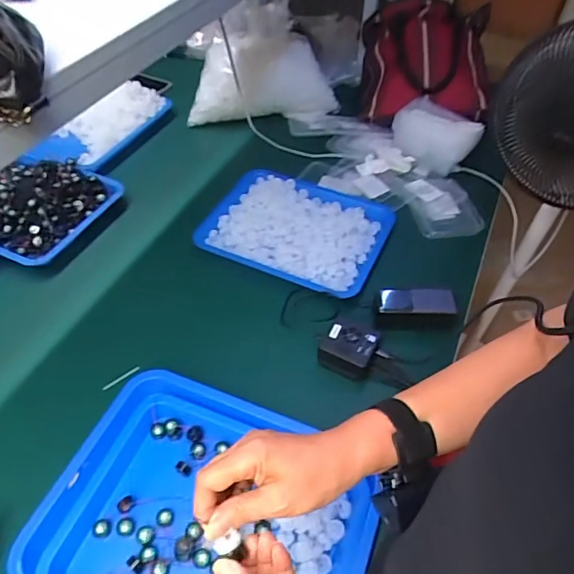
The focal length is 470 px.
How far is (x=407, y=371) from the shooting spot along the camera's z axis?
2.342ft

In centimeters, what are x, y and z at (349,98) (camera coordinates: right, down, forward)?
(15.3, -46.0, 115.2)

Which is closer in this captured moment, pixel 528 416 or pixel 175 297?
pixel 528 416

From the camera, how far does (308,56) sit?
1085 millimetres

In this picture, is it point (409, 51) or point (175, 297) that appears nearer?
point (175, 297)

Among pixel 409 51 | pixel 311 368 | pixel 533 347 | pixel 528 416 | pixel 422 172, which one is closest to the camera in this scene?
pixel 528 416

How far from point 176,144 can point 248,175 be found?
22.4 cm

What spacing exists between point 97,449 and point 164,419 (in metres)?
0.094

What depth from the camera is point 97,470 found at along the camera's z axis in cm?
60.9

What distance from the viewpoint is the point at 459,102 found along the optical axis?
44.64 inches

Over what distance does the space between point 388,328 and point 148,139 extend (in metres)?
0.675

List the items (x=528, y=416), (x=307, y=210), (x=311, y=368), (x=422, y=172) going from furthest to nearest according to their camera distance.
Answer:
(x=422, y=172) → (x=307, y=210) → (x=311, y=368) → (x=528, y=416)

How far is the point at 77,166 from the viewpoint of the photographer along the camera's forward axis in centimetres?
95.5

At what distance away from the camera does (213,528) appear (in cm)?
34.7

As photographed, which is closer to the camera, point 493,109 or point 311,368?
point 311,368

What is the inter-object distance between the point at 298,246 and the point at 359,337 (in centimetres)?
22.3

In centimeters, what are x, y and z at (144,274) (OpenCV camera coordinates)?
(-27.9, -2.4, 91.6)

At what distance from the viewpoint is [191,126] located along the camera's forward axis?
1084mm

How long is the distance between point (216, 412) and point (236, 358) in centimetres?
22.6

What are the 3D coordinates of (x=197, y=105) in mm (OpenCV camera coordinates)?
(-202, -409, 1065)

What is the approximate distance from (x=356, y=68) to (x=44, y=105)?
955 mm

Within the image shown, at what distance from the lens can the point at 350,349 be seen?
2.320 ft

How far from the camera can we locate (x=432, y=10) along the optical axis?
41.02 inches
